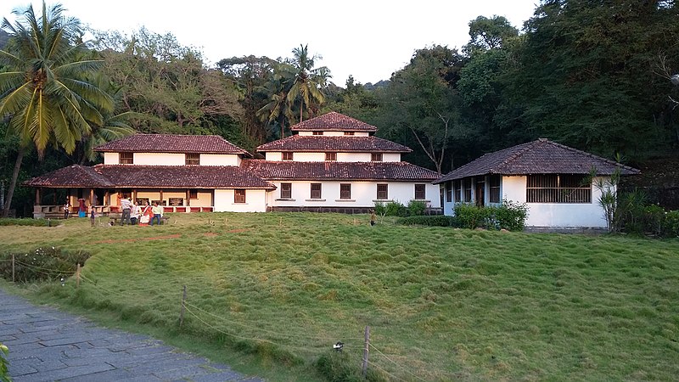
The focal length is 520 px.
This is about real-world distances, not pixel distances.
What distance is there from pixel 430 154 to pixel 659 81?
22678 millimetres

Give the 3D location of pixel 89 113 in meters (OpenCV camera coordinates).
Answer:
(-14.51, -4.51, 30.34)

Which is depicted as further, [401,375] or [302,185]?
[302,185]

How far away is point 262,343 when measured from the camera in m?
7.54

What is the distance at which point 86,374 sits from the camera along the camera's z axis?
6949mm

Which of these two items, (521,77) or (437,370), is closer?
(437,370)

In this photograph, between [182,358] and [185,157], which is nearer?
[182,358]

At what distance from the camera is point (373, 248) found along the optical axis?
15.0m

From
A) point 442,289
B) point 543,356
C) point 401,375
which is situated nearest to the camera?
point 401,375

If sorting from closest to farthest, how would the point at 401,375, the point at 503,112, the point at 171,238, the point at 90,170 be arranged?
the point at 401,375, the point at 171,238, the point at 90,170, the point at 503,112

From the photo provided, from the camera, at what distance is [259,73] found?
5709 centimetres

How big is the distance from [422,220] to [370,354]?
1826 cm

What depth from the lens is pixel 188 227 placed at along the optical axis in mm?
21266

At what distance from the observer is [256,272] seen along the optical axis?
13.1m

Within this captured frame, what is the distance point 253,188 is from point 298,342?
26.8 meters

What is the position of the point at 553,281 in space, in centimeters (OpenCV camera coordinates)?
(471, 199, 1148)

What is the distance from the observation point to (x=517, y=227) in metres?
20.5

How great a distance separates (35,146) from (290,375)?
33973mm

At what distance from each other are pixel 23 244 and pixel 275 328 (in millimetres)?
13788

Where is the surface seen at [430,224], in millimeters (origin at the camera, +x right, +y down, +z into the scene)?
(4192, 1540, 24016)

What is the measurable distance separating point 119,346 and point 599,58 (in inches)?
1075

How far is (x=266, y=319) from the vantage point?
30.6ft

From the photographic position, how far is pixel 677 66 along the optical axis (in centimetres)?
2550
